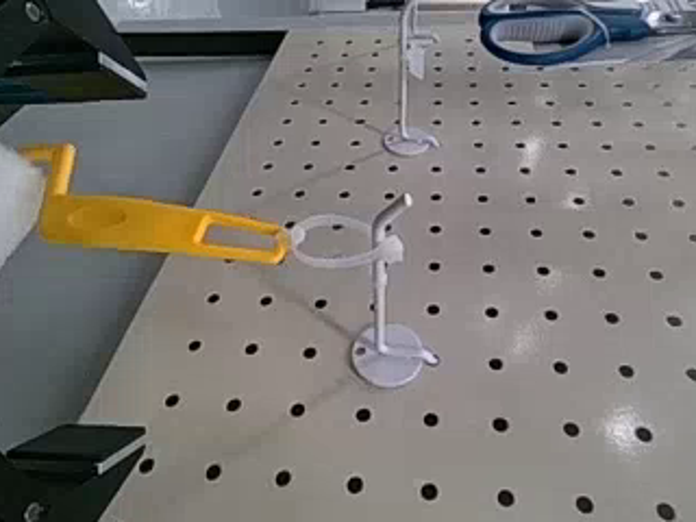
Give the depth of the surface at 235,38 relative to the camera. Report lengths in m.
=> Somewhere near 0.508m.
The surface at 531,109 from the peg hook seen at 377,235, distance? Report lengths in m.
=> Around 0.260m.
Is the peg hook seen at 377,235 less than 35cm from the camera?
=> Yes
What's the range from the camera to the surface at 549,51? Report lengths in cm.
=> That's 25.4cm.
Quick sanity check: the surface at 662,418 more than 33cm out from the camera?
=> No
